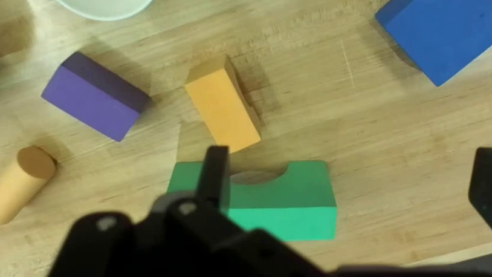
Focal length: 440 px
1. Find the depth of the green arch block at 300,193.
39.8 centimeters.
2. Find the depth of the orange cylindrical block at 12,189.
40.7 centimeters.
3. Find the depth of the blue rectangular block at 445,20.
34.8 centimeters.
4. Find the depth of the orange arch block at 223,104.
37.6 centimeters.
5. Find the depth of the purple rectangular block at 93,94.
37.0 centimeters.
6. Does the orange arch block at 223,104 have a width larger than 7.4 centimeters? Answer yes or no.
No.
